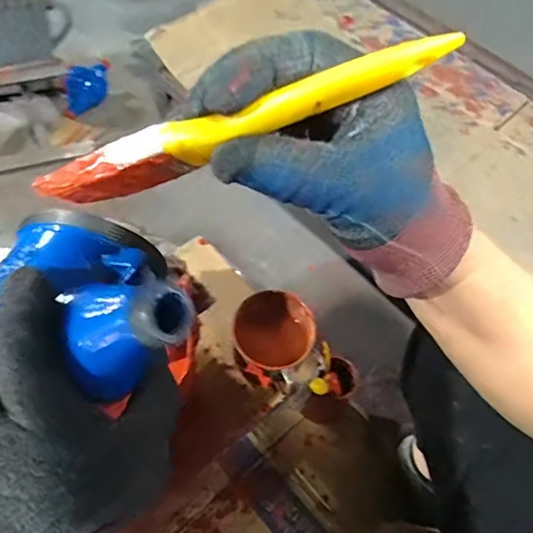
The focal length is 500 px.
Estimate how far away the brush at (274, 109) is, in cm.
19.8
